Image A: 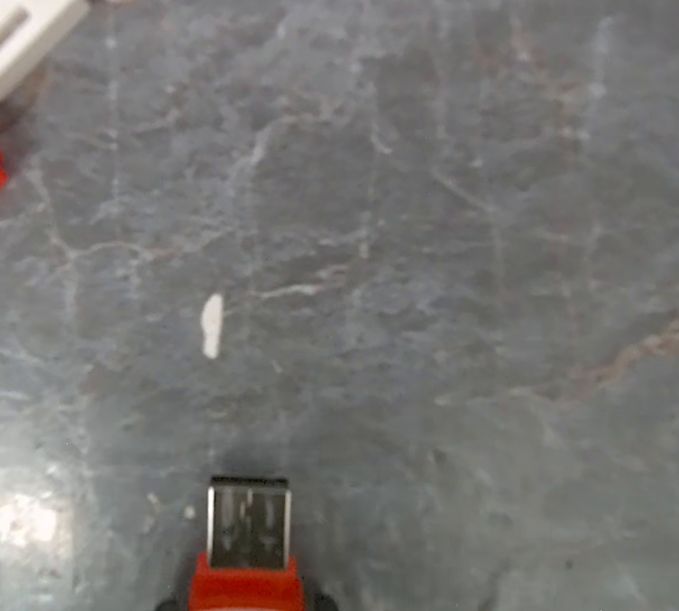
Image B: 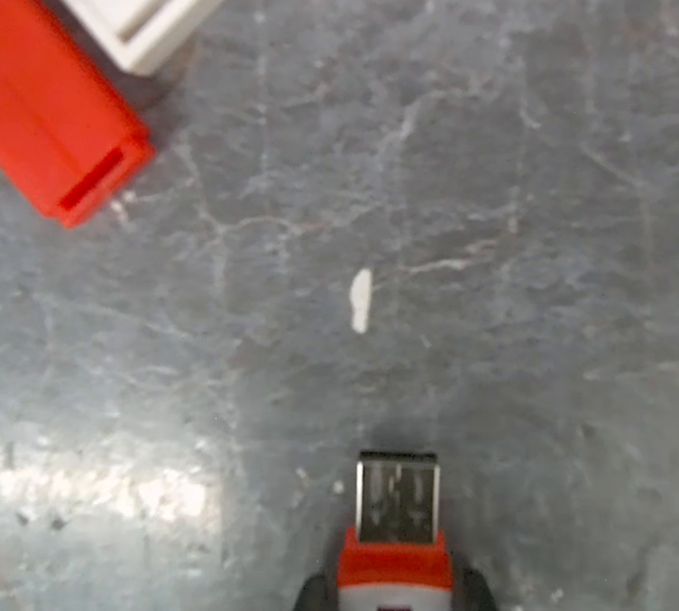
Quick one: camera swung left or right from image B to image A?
right
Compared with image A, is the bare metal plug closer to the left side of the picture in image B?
no
